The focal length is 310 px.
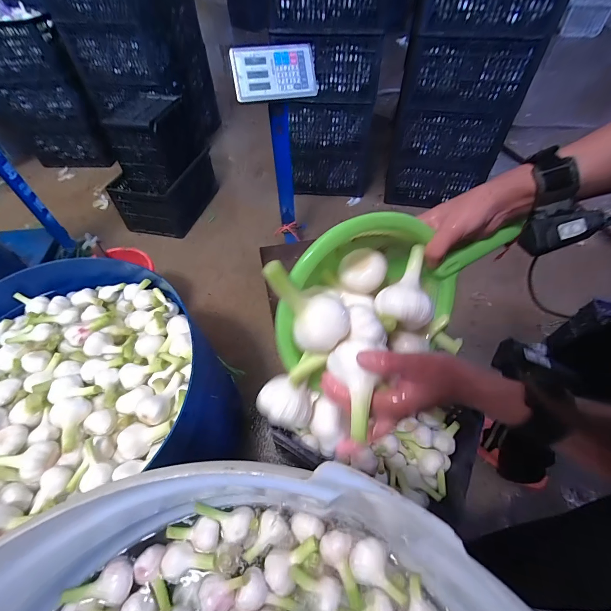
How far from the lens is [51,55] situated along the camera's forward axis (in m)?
1.535

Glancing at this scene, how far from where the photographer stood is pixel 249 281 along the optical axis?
126.8 centimetres

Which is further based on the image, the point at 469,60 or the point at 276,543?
the point at 469,60

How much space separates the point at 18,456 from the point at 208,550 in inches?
15.00

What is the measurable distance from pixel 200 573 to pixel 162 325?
0.466 metres

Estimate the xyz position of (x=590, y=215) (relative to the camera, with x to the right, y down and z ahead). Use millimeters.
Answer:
(281, -89, 310)

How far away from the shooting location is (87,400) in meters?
0.621

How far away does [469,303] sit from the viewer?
3.959 feet

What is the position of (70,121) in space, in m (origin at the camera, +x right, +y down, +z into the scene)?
(-1.316, -1.034, 1.763)

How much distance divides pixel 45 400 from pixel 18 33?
6.107 feet

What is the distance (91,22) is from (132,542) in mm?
1983

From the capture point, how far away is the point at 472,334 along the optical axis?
1.153 metres

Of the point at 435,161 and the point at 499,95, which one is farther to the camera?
the point at 435,161

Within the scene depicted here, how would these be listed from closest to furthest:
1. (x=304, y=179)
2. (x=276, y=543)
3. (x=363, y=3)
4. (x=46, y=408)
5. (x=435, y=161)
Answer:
(x=276, y=543)
(x=46, y=408)
(x=363, y=3)
(x=435, y=161)
(x=304, y=179)

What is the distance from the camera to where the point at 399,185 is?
148.8 cm

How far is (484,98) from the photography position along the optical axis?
44.33 inches

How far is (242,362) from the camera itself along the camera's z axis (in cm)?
113.0

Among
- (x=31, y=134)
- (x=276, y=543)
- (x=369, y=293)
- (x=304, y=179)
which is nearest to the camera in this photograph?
(x=369, y=293)

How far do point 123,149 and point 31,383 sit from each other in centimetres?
109.6

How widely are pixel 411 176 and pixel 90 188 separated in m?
1.721

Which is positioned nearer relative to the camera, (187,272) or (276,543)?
(276,543)

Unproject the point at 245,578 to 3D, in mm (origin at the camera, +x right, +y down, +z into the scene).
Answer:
(-96, 434, 499)

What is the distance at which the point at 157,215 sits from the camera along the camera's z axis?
1412 millimetres
